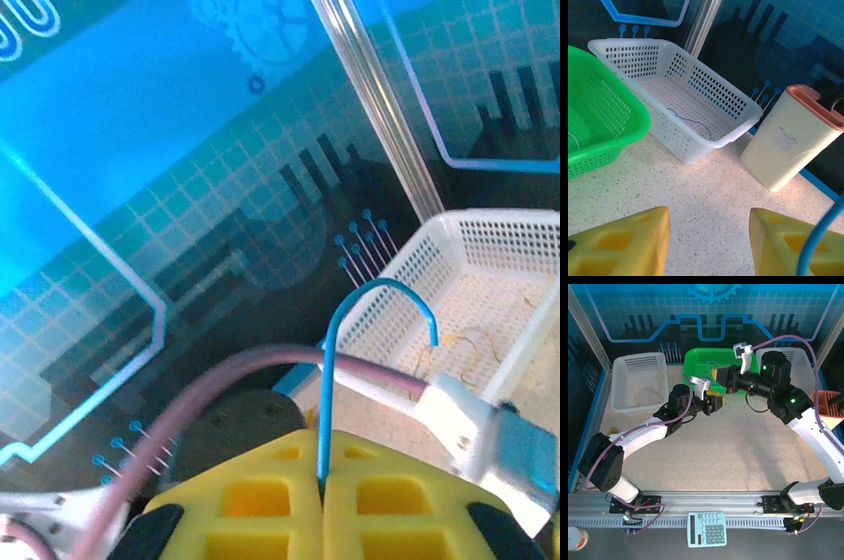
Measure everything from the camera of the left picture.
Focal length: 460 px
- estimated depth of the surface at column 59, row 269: 645 millimeters
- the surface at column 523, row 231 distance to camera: 639 millimeters
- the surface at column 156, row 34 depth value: 623 millimeters
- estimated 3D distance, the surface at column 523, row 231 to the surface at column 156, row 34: 579 millimeters
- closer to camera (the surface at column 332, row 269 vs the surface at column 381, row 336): the surface at column 381, row 336
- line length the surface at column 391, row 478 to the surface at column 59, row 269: 657 millimeters
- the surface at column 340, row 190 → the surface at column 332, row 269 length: 144 millimeters
